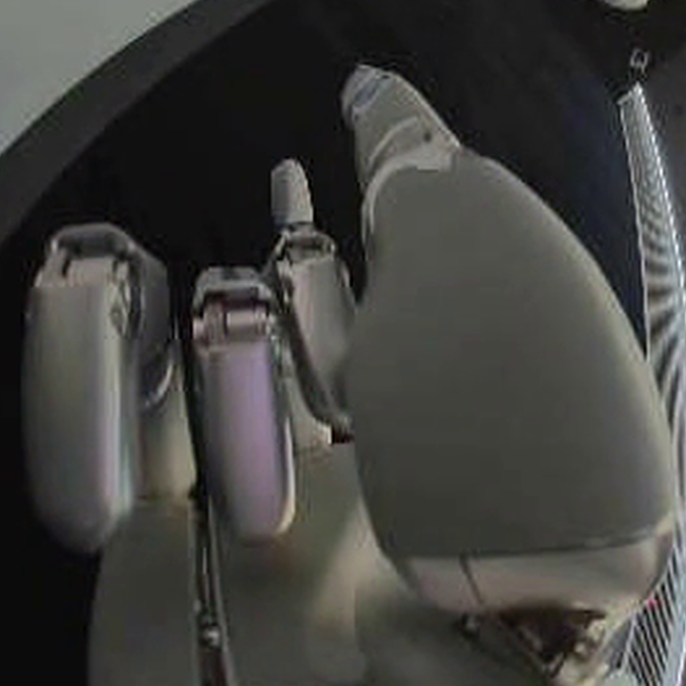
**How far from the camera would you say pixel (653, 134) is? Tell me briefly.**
56.3 in, roughly.

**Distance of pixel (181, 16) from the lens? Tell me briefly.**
Roughly 8.3 in.

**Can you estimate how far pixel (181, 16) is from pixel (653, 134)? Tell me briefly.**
98.0 in or so.

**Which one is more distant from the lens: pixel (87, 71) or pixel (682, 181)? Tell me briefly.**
Pixel (682, 181).

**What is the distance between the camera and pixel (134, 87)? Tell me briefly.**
Maybe 8.9 in.

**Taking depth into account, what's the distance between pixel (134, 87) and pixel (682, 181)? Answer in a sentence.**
They're about 87.7 in apart.

